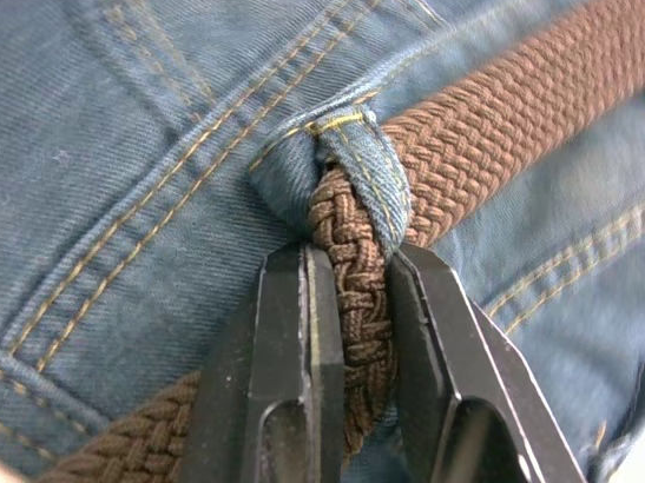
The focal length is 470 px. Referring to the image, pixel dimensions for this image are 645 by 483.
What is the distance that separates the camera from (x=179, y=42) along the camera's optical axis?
98mm

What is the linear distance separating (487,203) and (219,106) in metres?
0.064

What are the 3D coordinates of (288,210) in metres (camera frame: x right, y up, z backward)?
(-0.007, 0.006, -0.090)

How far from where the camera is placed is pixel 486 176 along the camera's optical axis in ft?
0.338

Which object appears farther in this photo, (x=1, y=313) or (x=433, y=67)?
(x=433, y=67)

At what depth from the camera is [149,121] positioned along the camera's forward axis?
0.093m

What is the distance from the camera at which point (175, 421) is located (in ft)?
0.242

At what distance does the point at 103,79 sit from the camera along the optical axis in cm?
9.2

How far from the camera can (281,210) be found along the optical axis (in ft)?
0.299

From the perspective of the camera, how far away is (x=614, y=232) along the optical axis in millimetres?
122

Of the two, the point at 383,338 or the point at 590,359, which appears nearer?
the point at 383,338

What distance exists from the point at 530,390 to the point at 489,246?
5.2 cm

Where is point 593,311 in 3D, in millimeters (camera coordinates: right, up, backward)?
(70, -18, -118)

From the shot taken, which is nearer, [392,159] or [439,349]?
[439,349]

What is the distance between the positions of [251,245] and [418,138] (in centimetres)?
4.1

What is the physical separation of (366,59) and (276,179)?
0.041 meters

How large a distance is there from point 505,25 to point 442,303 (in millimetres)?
90

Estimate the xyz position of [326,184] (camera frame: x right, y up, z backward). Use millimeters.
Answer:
(1, 10, -84)

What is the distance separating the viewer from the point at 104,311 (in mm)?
84

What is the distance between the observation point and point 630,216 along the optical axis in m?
0.123

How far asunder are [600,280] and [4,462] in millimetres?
136
